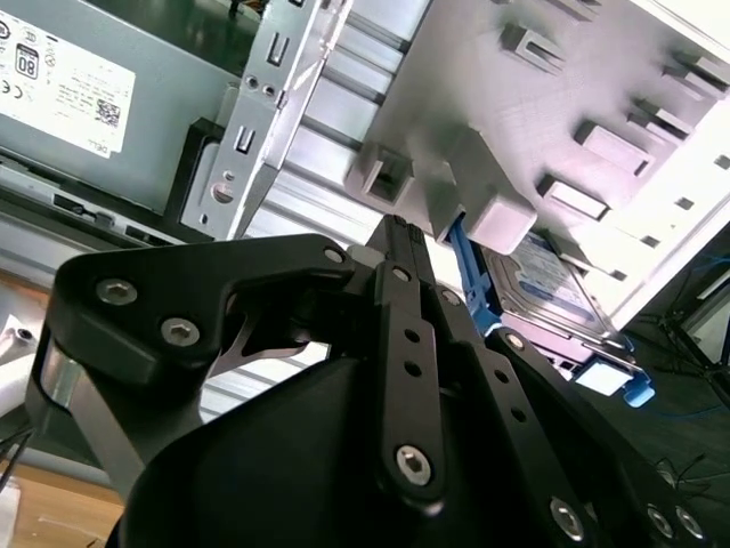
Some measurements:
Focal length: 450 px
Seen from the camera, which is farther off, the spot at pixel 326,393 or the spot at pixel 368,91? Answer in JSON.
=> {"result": "spot at pixel 368,91"}
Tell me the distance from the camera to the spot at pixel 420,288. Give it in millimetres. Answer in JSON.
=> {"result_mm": 130}
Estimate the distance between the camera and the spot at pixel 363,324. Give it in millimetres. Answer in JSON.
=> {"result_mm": 110}
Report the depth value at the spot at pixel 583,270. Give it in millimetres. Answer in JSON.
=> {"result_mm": 360}
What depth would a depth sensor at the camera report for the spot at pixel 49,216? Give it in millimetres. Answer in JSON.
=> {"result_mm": 210}
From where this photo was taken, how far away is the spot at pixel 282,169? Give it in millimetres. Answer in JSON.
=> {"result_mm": 371}
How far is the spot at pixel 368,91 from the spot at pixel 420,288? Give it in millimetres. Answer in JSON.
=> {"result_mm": 249}
